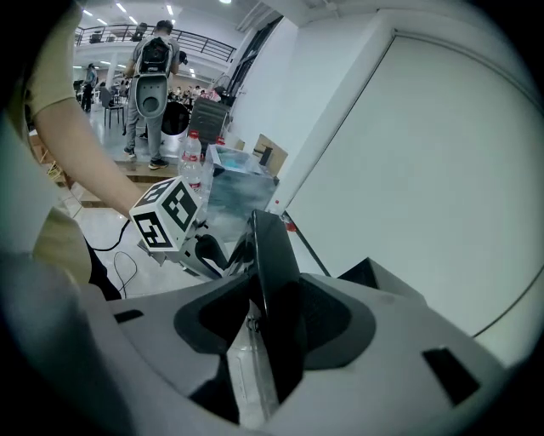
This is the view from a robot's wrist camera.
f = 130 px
> Camera-to-spot at (166, 163) range, in millimeters?
1387 millimetres
> How far is the spot at (316, 212) from me, looking through this camera, in millimeters?
1017 millimetres
> What distance separates the spot at (314, 269) from the spot at (331, 178), in millimeters?
768 millimetres
> For this image, determine the depth of the spot at (314, 269). Use millimeters.
1038 millimetres
> Relative to the camera, is the spot at (303, 303) farther off than the spot at (331, 178)? (Y/N)
N
